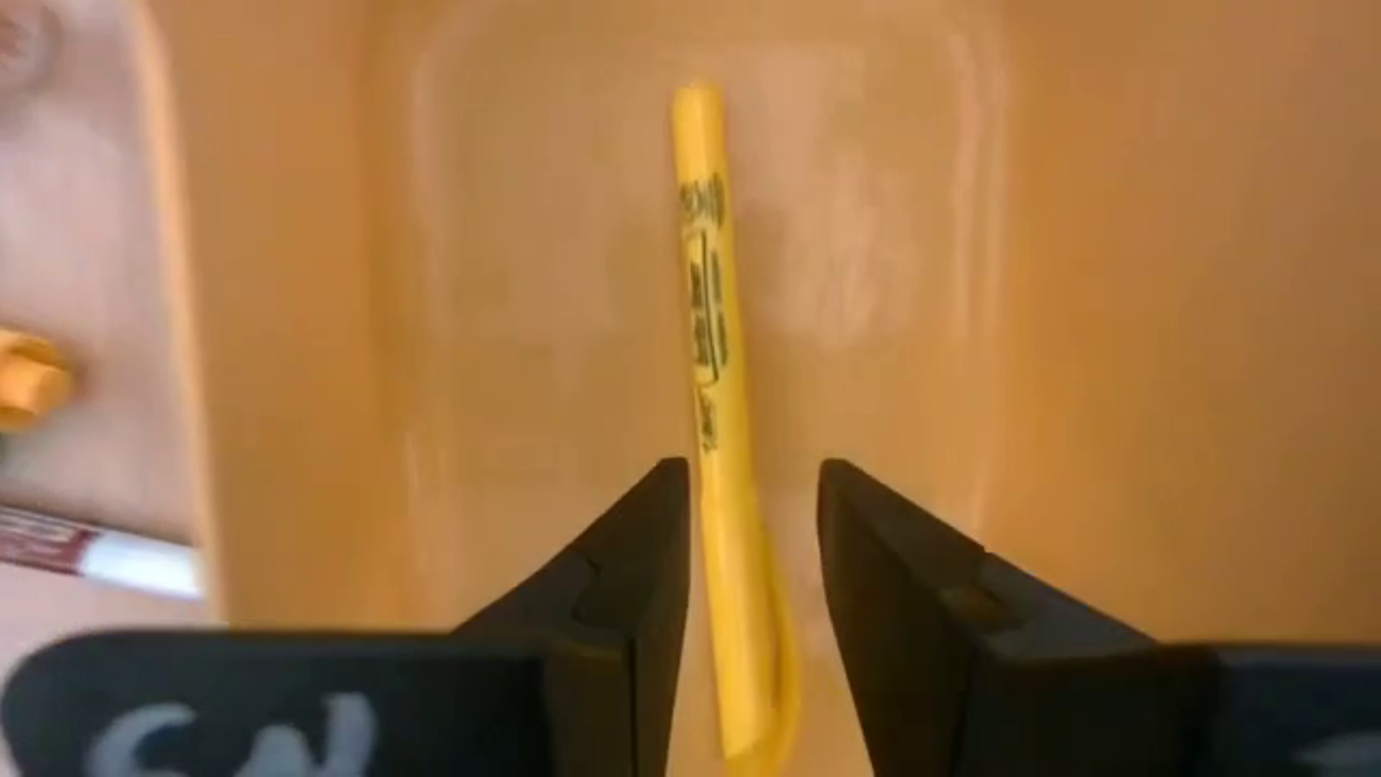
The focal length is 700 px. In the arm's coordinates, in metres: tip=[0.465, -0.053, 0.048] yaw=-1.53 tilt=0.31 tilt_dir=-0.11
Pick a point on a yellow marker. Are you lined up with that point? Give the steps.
Yellow marker: pixel (708, 370)
Spot straight below the gripper: (743, 486)
Gap right in the picture ≈ -0.006 m
Gap up in the picture ≈ 0.021 m
Picture right, in the arm's axes = (cos(yaw), sin(yaw)) = (cos(-1.53), sin(-1.53)) = (0.041, -0.999)
Picture up, in the arm's axes = (-sin(yaw), cos(yaw)) = (0.999, 0.041)
Move = gap right × picture right + gap up × picture up = -0.006 × (0.041, -0.999) + 0.021 × (0.999, 0.041) = (0.021, 0.007) m
Goal = tip + move = (0.465, -0.053) + (0.021, 0.007) = (0.486, -0.046) m
Length of the move = √(0.021² + 0.007²) = 0.022 m
Lined up (within 0.02 m)? 0.022 ≥ 0.02, so no
